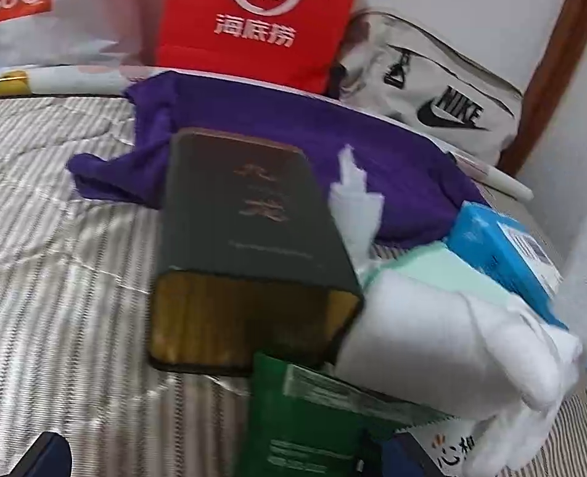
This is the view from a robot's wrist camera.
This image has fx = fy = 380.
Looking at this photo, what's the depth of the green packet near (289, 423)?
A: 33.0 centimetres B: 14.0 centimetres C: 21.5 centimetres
B

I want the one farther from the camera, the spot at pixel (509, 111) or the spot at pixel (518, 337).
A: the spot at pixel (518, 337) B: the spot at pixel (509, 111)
B

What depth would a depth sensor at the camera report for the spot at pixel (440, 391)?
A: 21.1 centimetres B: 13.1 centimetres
B

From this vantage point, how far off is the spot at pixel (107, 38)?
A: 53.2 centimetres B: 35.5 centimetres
B

